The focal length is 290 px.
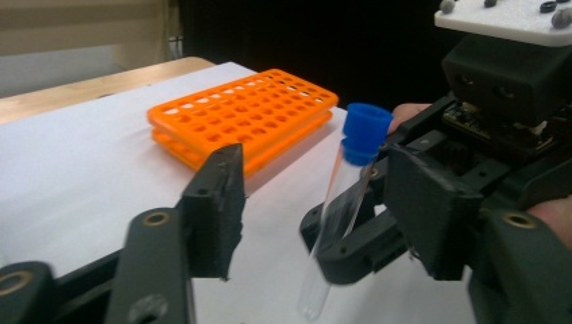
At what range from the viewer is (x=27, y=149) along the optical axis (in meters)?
0.299

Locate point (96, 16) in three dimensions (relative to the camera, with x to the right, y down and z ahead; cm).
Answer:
(-89.6, -68.7, 137.4)

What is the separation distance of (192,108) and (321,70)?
911mm

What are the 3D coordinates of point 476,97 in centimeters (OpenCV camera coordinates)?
(8.8, -3.0, 13.4)

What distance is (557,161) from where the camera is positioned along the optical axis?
11.4cm

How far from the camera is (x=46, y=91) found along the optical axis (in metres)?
0.428

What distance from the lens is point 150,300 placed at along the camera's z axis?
4.5 centimetres

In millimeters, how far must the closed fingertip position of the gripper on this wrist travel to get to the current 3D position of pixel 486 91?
84

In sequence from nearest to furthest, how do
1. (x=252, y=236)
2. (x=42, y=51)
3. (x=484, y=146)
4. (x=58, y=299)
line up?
(x=58, y=299), (x=484, y=146), (x=252, y=236), (x=42, y=51)

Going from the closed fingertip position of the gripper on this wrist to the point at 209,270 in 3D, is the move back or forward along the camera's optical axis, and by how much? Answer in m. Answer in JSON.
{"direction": "back", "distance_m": 0.040}

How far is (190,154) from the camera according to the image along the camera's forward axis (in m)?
0.307

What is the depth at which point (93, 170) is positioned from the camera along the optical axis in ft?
0.959

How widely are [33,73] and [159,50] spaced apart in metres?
0.791

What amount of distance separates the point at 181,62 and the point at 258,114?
0.350 metres

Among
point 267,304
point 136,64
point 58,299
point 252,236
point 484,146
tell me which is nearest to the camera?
point 58,299

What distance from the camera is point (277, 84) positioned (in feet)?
1.407

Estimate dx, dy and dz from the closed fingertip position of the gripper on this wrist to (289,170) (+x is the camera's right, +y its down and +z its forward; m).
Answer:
(-0.005, 0.009, 0.240)

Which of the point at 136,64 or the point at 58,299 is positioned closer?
the point at 58,299

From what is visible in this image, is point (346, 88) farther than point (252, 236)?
Yes

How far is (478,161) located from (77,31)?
171.5 cm

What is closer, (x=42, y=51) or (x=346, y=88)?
(x=346, y=88)

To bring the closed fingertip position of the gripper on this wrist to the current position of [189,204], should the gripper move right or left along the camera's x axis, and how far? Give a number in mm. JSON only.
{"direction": "left", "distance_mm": 32}

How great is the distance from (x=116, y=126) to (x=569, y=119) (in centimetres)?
40.5

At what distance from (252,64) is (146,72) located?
87.7cm

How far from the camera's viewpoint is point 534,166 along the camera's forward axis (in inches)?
4.54

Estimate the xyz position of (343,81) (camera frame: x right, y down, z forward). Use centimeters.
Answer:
(21.9, -30.5, 111.2)

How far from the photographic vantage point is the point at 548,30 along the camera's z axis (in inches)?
3.67
